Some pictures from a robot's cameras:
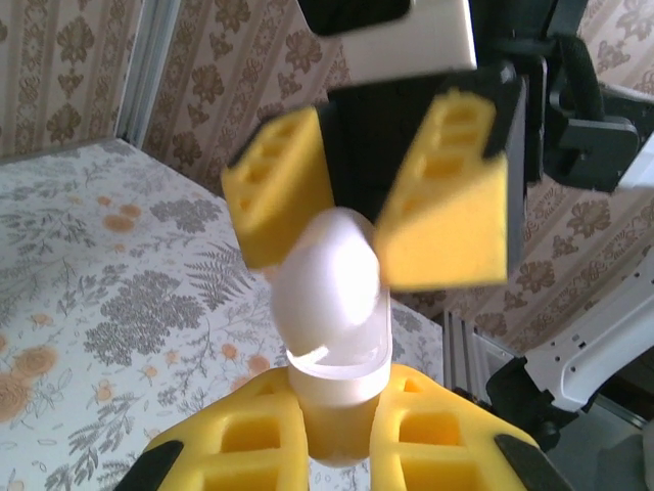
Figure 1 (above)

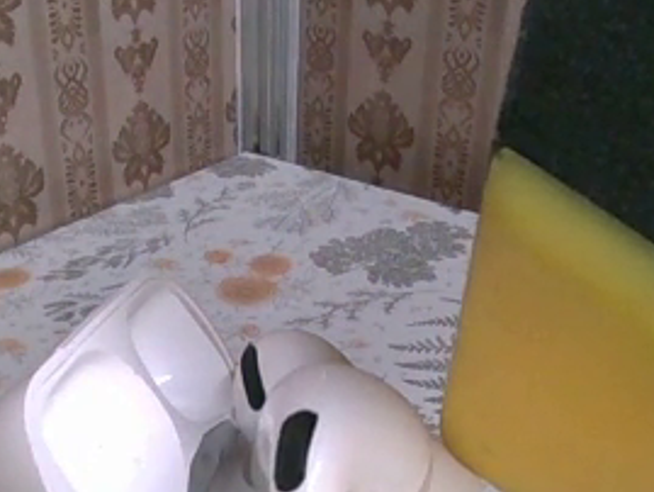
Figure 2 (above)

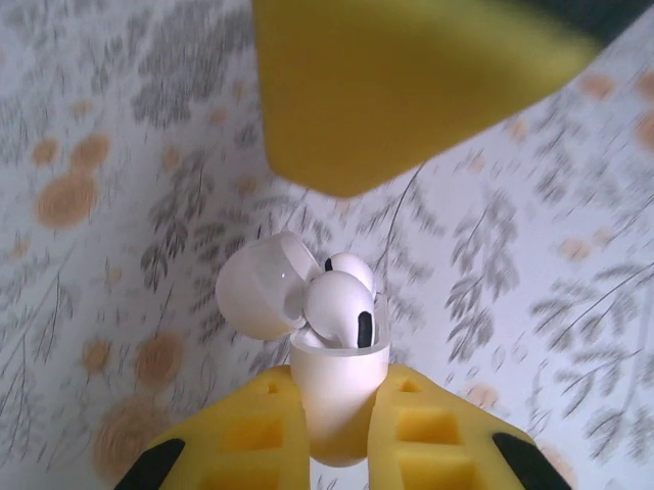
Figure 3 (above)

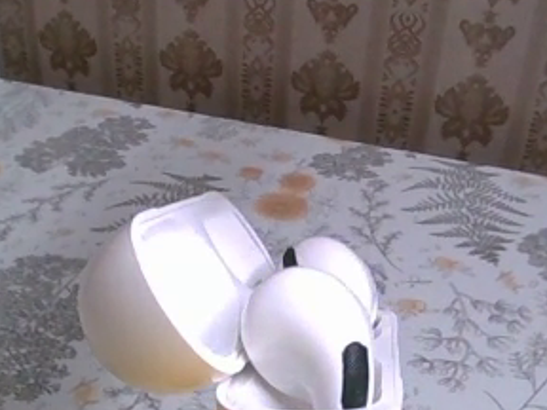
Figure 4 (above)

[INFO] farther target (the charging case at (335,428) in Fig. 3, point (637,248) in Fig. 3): Point (637,248) in Fig. 3
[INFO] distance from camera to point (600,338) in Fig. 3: 20.0 cm
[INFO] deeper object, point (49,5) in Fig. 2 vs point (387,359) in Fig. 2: Point (49,5) in Fig. 2
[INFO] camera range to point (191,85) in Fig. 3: 31.3 cm
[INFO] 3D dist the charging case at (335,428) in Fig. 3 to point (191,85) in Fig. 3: 30.7 cm
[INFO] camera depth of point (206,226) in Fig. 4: 9.4 cm
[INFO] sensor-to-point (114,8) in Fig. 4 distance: 75.5 cm
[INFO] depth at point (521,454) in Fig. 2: 8.3 cm
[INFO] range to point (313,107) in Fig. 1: 14.9 cm
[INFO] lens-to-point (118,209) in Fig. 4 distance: 54.8 cm
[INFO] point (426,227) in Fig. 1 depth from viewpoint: 9.2 cm
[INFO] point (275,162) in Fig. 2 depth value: 84.8 cm
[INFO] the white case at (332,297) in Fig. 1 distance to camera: 7.1 cm
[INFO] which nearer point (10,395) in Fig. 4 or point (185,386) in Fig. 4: Point (185,386) in Fig. 4
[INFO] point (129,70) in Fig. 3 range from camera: 33.0 cm
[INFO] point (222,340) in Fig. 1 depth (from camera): 47.9 cm
